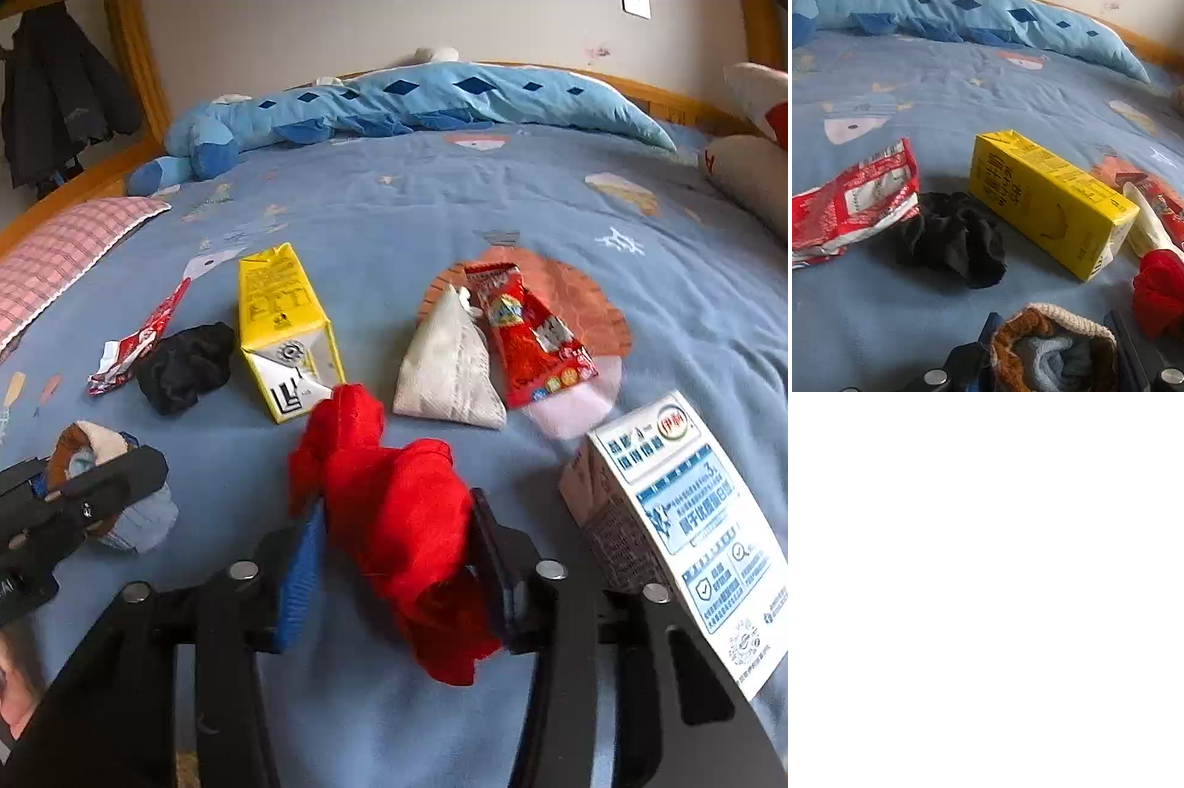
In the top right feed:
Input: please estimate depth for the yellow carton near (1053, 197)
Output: Approximately 17.5 centimetres.
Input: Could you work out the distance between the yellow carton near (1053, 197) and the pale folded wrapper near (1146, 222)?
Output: Approximately 9.1 centimetres.
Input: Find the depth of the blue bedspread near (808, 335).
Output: Approximately 12.2 centimetres.
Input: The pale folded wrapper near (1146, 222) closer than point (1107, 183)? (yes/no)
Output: Yes.
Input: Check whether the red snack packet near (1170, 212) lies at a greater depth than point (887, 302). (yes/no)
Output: Yes.
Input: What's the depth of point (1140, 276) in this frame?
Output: Approximately 16.0 centimetres.
